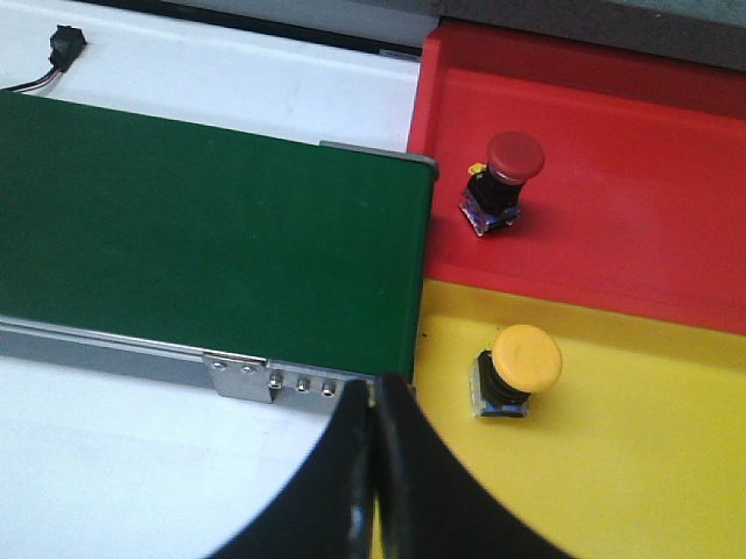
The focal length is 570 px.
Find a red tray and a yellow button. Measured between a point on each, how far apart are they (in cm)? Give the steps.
Red tray: pixel (653, 233), depth ≈ 44.4 cm
Yellow button: pixel (523, 358), depth ≈ 31.0 cm
Gap across the image ≈ 15.4 cm
Depth gap = 44.4 − 31.0 = 13.4 cm
Straight-line distance = √(gap across the image² + depth gap²) = √(15.4² + 13.4²) = 20.4 cm
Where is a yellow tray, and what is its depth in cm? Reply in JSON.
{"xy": [653, 466], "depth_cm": 35.7}
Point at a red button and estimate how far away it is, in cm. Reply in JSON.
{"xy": [512, 158], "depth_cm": 37.0}
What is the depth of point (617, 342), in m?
0.391
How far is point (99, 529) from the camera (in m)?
0.318
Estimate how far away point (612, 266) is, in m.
0.426
